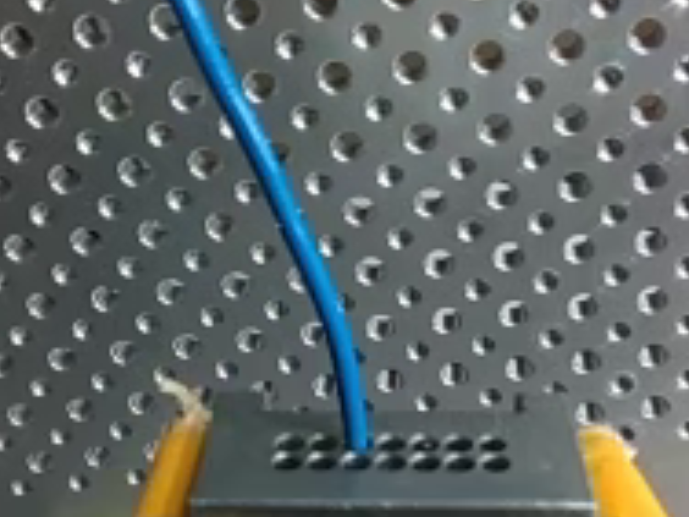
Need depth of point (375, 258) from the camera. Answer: About 315 mm
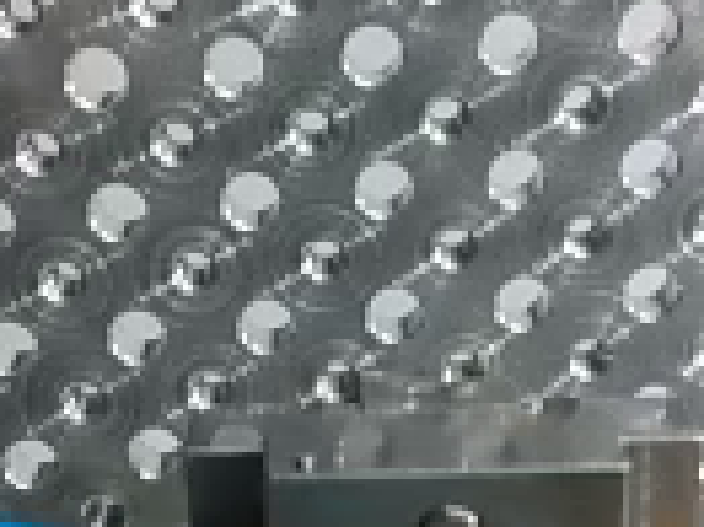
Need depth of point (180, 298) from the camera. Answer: About 243 mm
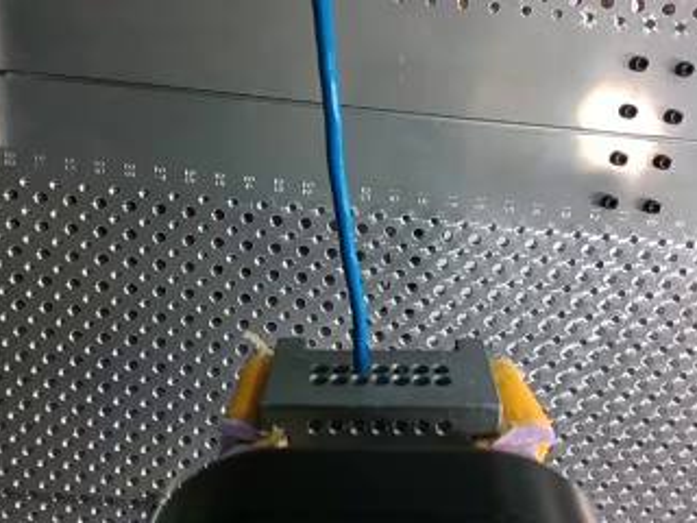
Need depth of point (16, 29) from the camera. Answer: About 427 mm
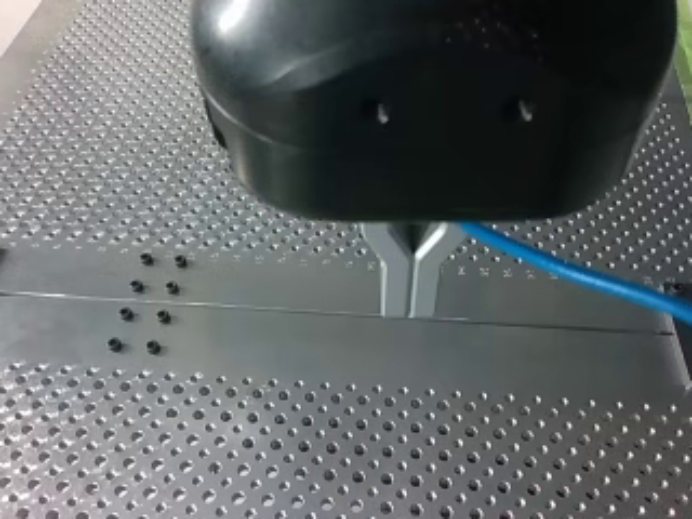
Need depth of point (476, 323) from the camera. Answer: About 537 mm
